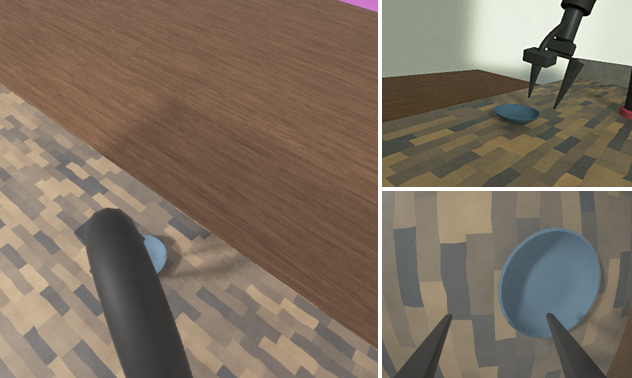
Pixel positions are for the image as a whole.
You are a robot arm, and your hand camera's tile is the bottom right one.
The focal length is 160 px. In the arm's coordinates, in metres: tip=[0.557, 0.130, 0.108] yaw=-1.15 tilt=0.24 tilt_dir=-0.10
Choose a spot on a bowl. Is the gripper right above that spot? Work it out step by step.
Bowl: pixel (548, 281)
Where the gripper would land: (491, 288)
Offset right in the image ≈ 0.062 m
Offset up in the image ≈ 0.005 m
Image right, in the arm's axes = (cos(yaw), sin(yaw)) = (cos(-1.15), sin(-1.15)) = (0.408, -0.913)
Image up, in the arm's axes = (-sin(yaw), cos(yaw)) = (0.913, 0.408)
Move = offset right · image right + offset up · image up = 0.062 · (0.408, -0.913) + 0.005 · (0.913, 0.408) = (0.030, -0.055) m
New position = tip + move = (0.557, 0.130) + (0.030, -0.055) = (0.587, 0.075) m
Length of the move = √(0.030² + (-0.055)²) = 0.063 m
Lined up (within 0.02 m)? 0.063 ≥ 0.02, so no
